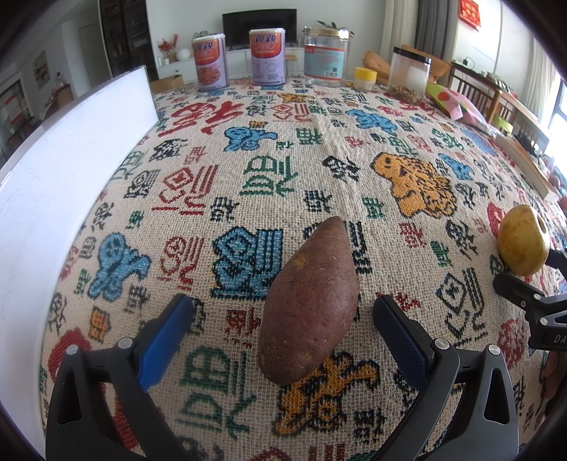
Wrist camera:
I'd like the distance from the camera to the coarse woven cloth at (284,149).
a) 20.1 cm
b) 33.6 cm
a) 20.1 cm
Quick sanity check: pixel (299,389) more than 17 cm out from the camera?
a) No
b) Yes
a) No
From where the camera stands, is pixel (217,278) or pixel (467,195) closer?
a) pixel (467,195)
b) pixel (217,278)
b) pixel (217,278)
Pixel (206,243) — depth?
a) 30.5 cm
b) 13.7 cm
c) 45.5 cm
d) 20.5 cm
b) 13.7 cm
Camera distance of pixel (191,360)?
a) 5.0 cm
b) 9.3 cm
c) 1.5 cm
d) 2.7 cm
b) 9.3 cm
Give me the range from the camera to pixel (217,170).
a) 18.4 cm
b) 12.5 cm
a) 18.4 cm
Let me know the depth of pixel (346,250).
a) 6.2 cm
b) 10.0 cm
b) 10.0 cm
